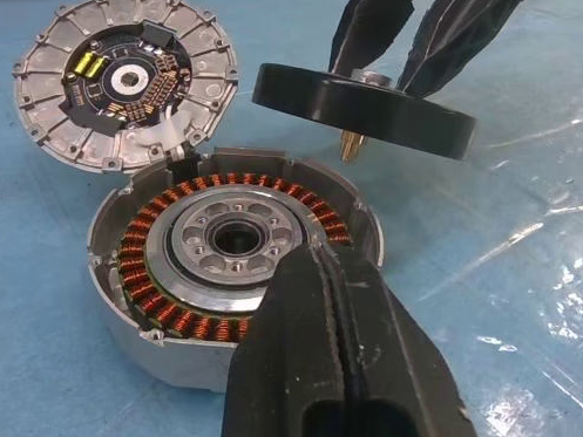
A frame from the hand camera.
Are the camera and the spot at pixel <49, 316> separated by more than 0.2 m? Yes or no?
no
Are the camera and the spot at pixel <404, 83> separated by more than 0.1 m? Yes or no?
yes
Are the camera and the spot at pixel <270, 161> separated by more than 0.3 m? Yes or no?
no
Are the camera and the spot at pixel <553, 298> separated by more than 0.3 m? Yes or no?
no
